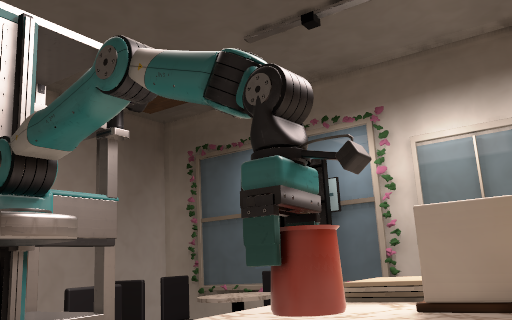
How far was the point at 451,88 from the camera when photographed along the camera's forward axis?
568.8 centimetres

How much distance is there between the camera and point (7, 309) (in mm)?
1007

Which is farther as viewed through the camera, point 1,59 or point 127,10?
point 127,10

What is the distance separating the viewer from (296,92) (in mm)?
550

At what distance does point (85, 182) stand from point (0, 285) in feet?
19.952

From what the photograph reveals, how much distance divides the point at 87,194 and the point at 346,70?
5.668m

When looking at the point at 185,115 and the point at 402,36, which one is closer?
the point at 402,36

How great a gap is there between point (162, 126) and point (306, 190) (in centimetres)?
797.6

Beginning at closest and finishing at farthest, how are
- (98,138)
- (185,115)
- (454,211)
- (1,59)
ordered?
(454,211) → (1,59) → (98,138) → (185,115)

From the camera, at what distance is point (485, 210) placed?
93.8 cm

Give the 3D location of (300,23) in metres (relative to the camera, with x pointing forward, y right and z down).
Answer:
(4.960, 0.462, -1.418)

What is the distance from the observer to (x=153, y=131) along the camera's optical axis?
8.114m

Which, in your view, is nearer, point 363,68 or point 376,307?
point 376,307

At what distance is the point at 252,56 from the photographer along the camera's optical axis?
596 millimetres

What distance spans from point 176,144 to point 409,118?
3928 millimetres

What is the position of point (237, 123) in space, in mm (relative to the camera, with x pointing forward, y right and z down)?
(7434, -288, -568)

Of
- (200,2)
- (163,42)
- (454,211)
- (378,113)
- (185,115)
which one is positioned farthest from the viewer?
(185,115)

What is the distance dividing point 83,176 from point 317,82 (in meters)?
3.579

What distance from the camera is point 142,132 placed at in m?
7.897

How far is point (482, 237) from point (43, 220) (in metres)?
0.836

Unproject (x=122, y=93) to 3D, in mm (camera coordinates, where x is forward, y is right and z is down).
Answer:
(745, -208, -104)

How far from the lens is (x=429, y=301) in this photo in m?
0.972

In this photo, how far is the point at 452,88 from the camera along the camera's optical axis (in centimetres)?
568.2
